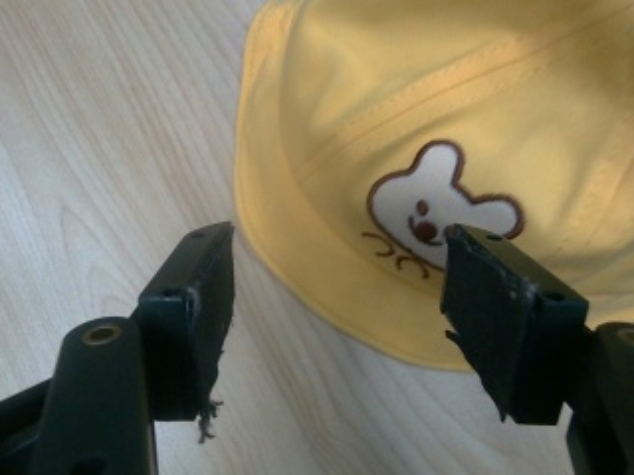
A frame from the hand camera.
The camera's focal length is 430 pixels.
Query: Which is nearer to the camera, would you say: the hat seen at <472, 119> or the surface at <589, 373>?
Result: the surface at <589, 373>
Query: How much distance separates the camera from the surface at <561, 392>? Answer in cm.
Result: 7.5 cm
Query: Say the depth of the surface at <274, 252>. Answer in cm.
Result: 19.5 cm
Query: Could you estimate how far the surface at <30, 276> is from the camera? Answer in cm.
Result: 18.0 cm
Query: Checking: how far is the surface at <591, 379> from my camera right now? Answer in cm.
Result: 6.7 cm
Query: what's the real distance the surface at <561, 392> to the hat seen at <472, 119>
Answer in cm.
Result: 8.7 cm
